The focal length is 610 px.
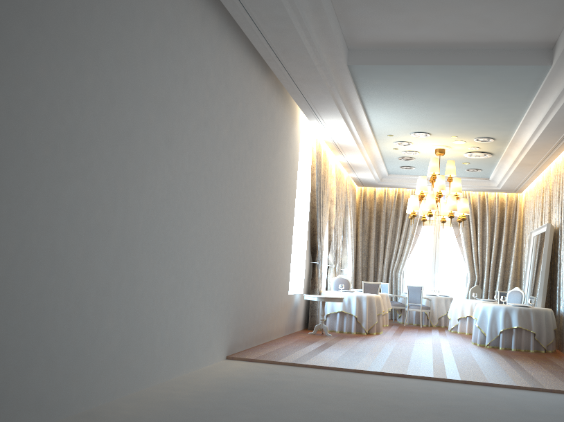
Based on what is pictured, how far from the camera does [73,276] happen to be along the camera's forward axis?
15.3 feet

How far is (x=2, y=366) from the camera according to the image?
3.96 meters

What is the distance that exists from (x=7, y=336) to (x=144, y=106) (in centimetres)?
244

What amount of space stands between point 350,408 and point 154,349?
1.98m

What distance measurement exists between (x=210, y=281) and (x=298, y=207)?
19.4ft

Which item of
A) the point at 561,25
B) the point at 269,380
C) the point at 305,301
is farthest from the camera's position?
the point at 305,301

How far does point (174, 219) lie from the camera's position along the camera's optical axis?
639 cm

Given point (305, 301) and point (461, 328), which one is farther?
point (461, 328)

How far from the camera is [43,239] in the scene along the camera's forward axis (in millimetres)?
4295

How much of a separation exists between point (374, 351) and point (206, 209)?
431 cm

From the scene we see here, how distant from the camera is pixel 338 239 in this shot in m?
15.9

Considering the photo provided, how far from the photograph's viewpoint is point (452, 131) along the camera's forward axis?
12522mm

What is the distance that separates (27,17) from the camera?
4.00 metres

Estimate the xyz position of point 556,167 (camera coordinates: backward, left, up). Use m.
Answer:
(-13.48, -6.13, 0.98)

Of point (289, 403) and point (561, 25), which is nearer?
point (289, 403)

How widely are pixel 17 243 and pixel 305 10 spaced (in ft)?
14.7

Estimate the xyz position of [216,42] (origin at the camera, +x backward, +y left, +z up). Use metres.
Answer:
(-7.28, 0.77, 1.99)

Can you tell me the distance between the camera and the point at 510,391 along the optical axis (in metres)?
7.11

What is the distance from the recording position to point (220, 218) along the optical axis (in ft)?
25.4

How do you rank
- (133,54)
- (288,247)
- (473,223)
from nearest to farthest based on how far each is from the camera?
(133,54) → (288,247) → (473,223)

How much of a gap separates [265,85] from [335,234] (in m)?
7.03

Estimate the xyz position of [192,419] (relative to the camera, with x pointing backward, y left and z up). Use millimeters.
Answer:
(-4855, 693, -1630)

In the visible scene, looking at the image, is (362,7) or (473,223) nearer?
(362,7)
